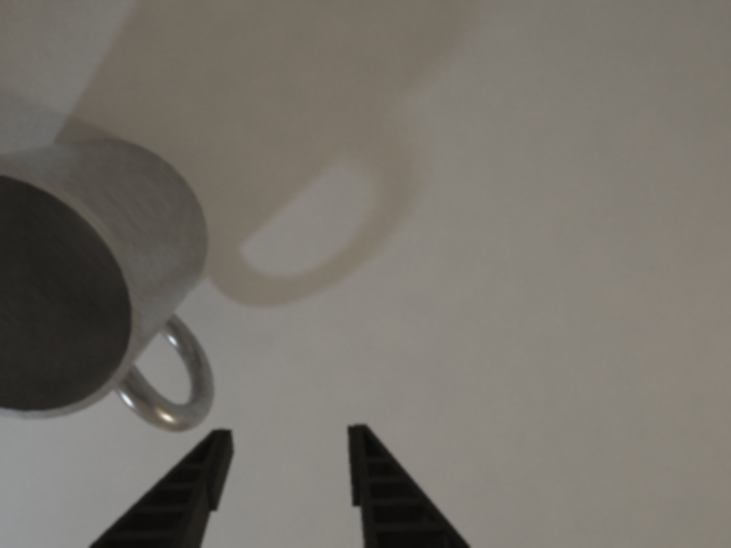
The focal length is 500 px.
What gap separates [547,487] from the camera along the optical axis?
0.266 meters

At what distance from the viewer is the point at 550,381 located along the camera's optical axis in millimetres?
244

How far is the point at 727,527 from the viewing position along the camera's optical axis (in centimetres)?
28.0

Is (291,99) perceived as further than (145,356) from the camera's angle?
No

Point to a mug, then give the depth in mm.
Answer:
[41, 279], 206 mm

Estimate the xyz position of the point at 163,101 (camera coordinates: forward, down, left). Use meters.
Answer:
(0.192, -0.069, 0.081)

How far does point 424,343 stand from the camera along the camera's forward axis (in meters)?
0.234

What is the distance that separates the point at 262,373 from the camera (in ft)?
0.772

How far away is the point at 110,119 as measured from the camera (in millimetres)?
193

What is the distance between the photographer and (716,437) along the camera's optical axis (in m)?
0.259

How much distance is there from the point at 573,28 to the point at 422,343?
0.141m

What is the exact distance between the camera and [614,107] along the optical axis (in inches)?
8.00

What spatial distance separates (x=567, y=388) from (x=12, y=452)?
0.927ft

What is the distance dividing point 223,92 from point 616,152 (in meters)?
0.160

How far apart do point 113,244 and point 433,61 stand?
0.135 m

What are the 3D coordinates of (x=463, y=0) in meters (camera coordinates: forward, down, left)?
(0.187, -0.101, -0.036)

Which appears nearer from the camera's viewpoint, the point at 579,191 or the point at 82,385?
the point at 82,385

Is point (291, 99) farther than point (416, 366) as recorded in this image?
No
